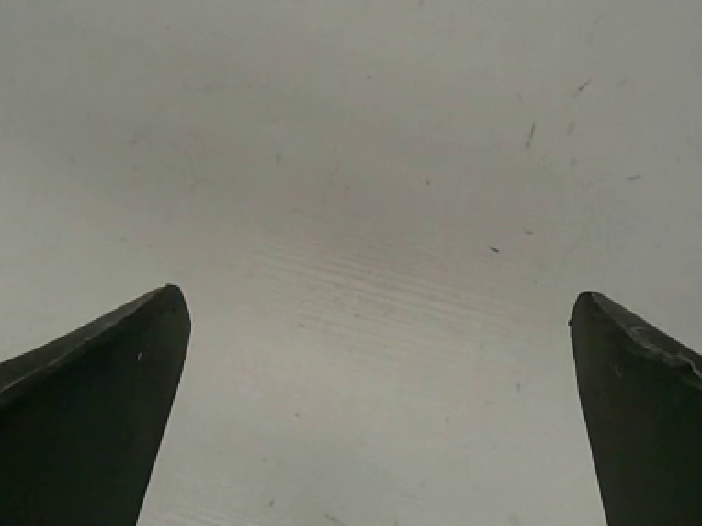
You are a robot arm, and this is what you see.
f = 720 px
Please tell me whether the surface at (96, 390) or the surface at (124, 212) is farther from the camera. Answer in a sentence.
The farther one is the surface at (124, 212).
Say how far the surface at (506, 400) is from the surface at (307, 370). Tell me briefly.
Looks like 10.4 centimeters.
What's the distance from my viewpoint to the surface at (506, 400)? Tell me briefly.
37.5 centimeters from the camera.
The surface at (418, 252) and the surface at (96, 390): distance? Tell me briefly.
Looks like 28.7 centimeters.
Depth to the surface at (418, 252), please. Answer in a sentence.
It's 38.6 centimeters away.
Give me the depth of the surface at (612, 252). Tell me briefly.
38.7 centimeters.
